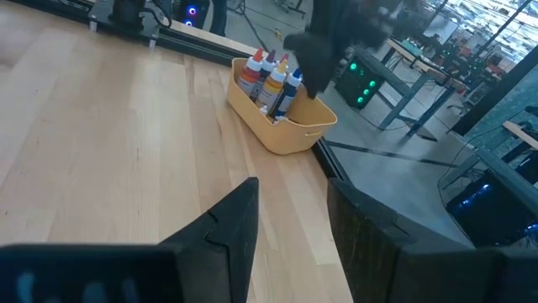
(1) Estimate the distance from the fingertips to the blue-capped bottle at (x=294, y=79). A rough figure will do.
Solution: Straight-line range from the fingertips to the blue-capped bottle at (x=294, y=79): 44 cm.
